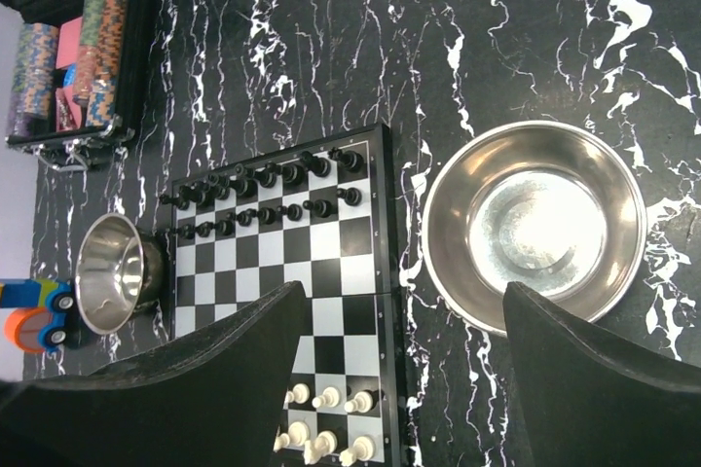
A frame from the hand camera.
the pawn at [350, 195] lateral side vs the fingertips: left
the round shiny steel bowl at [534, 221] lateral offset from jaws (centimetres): 9.2 right
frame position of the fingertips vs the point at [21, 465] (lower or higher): higher
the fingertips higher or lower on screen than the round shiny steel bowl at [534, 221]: lower
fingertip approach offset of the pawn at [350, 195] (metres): 0.171
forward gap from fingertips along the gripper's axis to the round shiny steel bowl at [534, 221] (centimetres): 12.2
